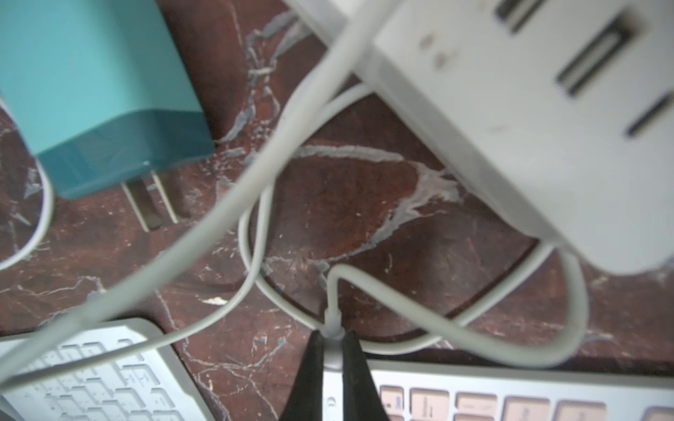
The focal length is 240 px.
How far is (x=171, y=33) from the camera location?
7.4 cm

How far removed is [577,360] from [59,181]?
17.6 cm

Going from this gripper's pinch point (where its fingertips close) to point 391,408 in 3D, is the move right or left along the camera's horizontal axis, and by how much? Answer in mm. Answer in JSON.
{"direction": "right", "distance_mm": 25}

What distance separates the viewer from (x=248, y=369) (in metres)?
0.118

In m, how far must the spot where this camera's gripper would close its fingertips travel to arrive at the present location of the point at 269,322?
0.030

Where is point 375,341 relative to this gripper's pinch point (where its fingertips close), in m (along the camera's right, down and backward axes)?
(0.018, 0.002, -0.003)

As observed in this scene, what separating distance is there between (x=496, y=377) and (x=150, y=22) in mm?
154

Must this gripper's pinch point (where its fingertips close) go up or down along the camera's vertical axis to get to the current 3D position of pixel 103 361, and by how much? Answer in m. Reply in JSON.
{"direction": "down", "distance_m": 0.023}

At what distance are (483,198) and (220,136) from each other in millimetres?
88

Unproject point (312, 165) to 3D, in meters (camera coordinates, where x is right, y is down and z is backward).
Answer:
(-0.006, -0.013, -0.080)

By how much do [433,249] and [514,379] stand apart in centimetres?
5.5

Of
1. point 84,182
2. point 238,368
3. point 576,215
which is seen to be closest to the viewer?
point 576,215

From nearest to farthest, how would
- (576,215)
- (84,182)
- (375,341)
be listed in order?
(576,215) < (84,182) < (375,341)

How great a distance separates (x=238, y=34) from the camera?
7.1 centimetres

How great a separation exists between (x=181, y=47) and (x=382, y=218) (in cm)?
8.3

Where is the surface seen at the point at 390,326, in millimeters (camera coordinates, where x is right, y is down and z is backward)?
(24, 45, -95)

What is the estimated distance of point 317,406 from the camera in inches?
2.42

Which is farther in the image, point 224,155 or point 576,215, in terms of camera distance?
point 224,155

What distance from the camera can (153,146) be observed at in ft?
0.193

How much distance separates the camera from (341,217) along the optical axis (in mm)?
84

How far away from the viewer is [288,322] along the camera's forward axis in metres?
0.103

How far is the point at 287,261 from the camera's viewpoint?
0.094 m

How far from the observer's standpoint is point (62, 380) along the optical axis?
140mm

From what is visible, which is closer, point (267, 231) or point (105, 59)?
point (105, 59)

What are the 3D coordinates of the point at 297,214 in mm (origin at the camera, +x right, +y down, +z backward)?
(-12, 2, -86)

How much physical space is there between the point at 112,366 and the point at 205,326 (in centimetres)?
6.9
